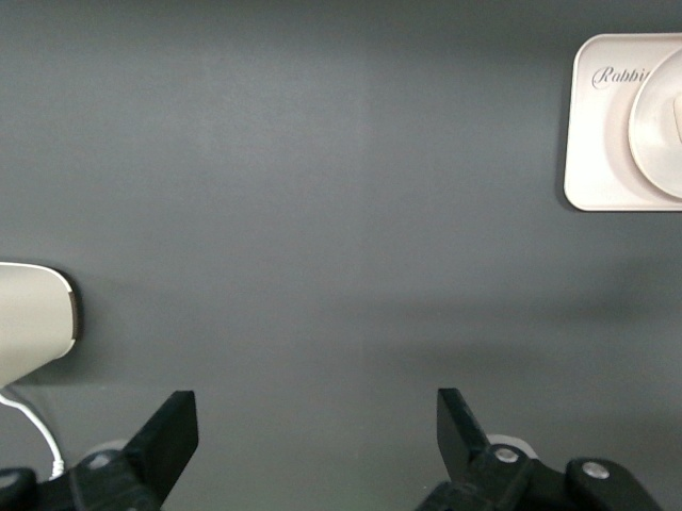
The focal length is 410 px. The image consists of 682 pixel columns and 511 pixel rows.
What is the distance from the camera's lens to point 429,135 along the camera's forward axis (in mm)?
545

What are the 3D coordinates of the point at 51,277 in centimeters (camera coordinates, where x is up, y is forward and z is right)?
(-2.3, 55.3, -39.6)

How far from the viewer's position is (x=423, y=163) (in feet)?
1.81

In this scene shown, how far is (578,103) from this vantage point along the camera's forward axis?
1.759 feet

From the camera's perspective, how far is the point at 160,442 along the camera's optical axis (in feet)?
0.40

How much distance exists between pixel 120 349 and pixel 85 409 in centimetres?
11.1

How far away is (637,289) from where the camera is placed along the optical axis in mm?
576

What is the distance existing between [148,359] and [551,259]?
59.0 cm

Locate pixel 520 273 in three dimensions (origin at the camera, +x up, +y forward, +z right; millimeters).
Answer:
(-18, 573, 245)

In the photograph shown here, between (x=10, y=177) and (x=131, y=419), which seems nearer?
(x=10, y=177)

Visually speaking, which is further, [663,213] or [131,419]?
[131,419]

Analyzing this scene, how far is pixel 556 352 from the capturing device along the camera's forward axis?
591 mm

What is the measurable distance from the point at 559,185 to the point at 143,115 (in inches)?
22.24

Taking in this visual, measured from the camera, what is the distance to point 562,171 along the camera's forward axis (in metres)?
0.55

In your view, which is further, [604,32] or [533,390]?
[533,390]

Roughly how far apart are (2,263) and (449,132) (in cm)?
63.4

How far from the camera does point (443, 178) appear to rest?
0.55 metres

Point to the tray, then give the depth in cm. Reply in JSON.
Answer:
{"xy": [597, 138], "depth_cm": 54.4}
